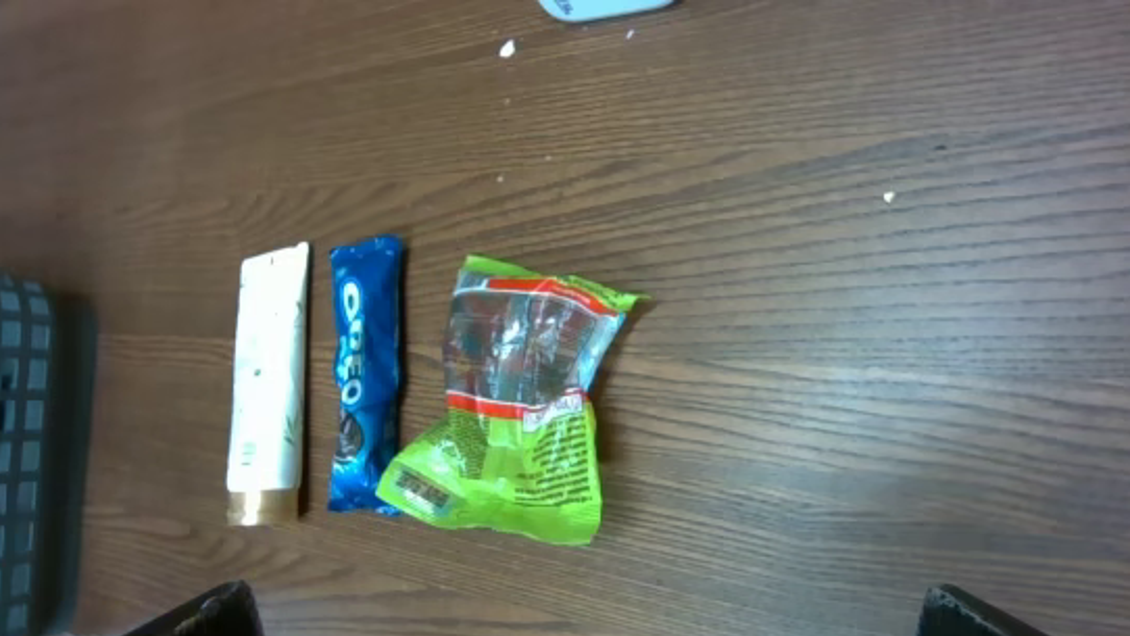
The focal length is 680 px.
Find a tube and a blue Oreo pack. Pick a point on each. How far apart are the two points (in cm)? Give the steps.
Tube: at (263, 434), depth: about 49.1 cm
Blue Oreo pack: at (365, 263), depth: about 47.1 cm
Difference across the image: about 14.6 cm
Depth difference = 49.1 - 47.1 = 2.0 cm
Total distance = sqrt(difference across the image^2 + depth difference^2) = sqrt(14.6^2 + 2.0^2) = 14.7 cm
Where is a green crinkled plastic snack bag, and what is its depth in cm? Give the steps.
Location: (499, 470)
Opposite edges: (484, 525), (537, 276)
Span in pixels = sqrt((537 - 484)^2 + (525 - 276)^2) = 255 px
Actual span: about 14.8 cm
Depth = focal length * actual span / span in pixels = 680 * 14.8 / 255 = 39.5 cm
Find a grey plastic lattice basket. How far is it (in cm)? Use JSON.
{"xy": [9, 334], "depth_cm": 58.1}
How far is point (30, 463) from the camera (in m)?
0.599
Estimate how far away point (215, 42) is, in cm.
60.3
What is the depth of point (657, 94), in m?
0.408
